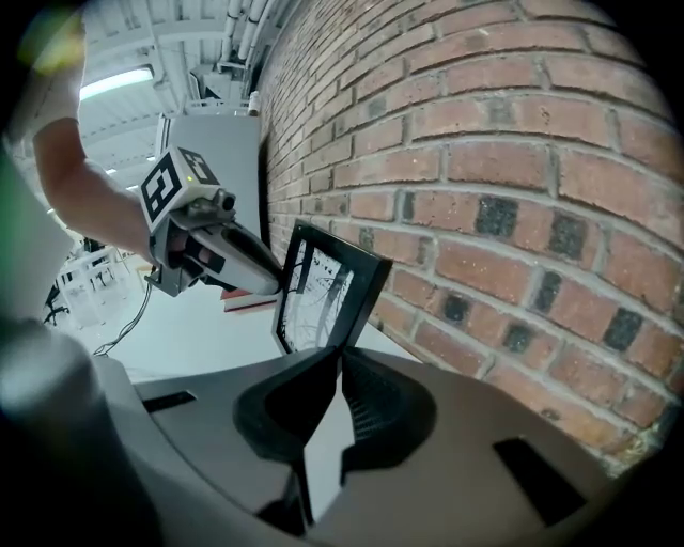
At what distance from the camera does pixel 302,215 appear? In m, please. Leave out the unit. 0.505
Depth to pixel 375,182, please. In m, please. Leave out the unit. 0.247
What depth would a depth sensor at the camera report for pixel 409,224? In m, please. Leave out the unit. 0.215
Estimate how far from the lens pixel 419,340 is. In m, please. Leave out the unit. 0.232
